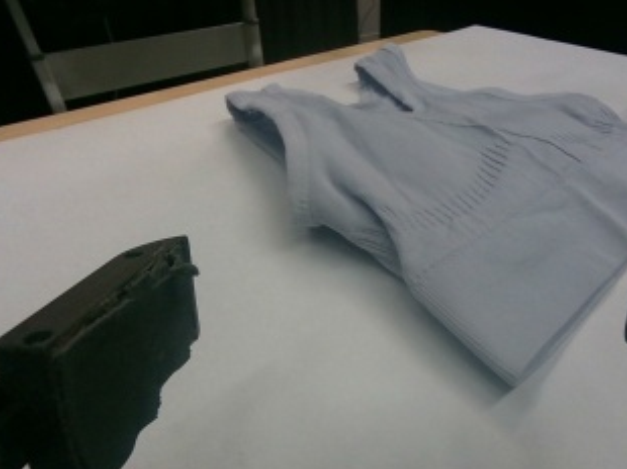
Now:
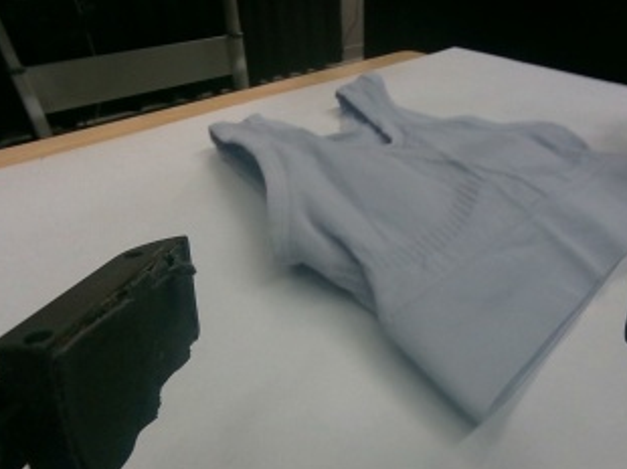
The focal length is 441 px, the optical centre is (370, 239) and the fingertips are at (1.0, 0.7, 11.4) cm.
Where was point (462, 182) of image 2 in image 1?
[489, 146]
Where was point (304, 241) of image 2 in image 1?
[325, 201]
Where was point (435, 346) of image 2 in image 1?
[465, 307]
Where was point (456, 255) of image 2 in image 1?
[484, 218]
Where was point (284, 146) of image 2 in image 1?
[303, 110]
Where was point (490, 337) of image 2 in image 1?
[523, 300]
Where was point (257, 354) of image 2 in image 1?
[276, 318]
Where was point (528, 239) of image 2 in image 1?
[561, 204]
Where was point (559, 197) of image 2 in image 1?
[591, 163]
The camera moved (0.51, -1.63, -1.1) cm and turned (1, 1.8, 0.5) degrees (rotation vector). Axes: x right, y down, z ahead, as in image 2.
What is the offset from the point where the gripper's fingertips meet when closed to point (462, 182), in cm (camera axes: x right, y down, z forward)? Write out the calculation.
Same point in image 1: (489, 146)
Lens distortion: small
Without the rotation = (489, 146) rotated by (-1, -1.8, -0.5) degrees = (473, 154)
Parallax in y = 154 - 182 = -28 px
Pixels from centre = 154 - 239 = -85 px
Depth = (focal length × move down - pixels from centre × move ahead) / parallax = (441 × (-1.63) - (-85) × (-1.1)) / (-28) = (-718.83 - 93.5) / (-28) = -812.33 / (-28) = 29.0 cm
Right of the camera = (x - centre x) × depth / focal length = (462 - 370) × 29.0 / 441 = 6.0 cm
Down from the camera = (y - centre y) × depth / focal length = (182 - 239) × 29.0 / 441 = -3.7 cm
Offset = (right, down, depth) - fingertips = (6.0, -3.7, 29.0) - (1.0, 0.7, 11.4) = (5.0, -4.4, 17.6) cm
Would the fingertips close on that exact spot? no
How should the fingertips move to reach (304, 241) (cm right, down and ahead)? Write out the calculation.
Same point in image 1: (325, 201)
Lens distortion: small
Without the rotation = (325, 201) rotated by (-1, -1.8, -0.5) degrees = (311, 209)
Parallax in y = 209 - 241 = -32 px
Pixels from centre = 209 - 239 = -30 px
Depth = (focal length × move down - pixels from centre × move ahead) / parallax = (441 × (-1.63) - (-30) × (-1.1)) / (-32) = (-718.83 - 33) / (-32) = -751.83 / (-32) = 23.5 cm
Right of the camera = (x - centre x) × depth / focal length = (304 - 370) × 23.5 / 441 = -3.5 cm
Down from the camera = (y - centre y) × depth / focal length = (241 - 239) × 23.5 / 441 = 0.1 cm
Offset = (right, down, depth) - fingertips = (-3.5, 0.1, 23.5) - (1.0, 0.7, 11.4) = (-4.5, -0.6, 12.1) cm
Would the fingertips close on that exact spot? no
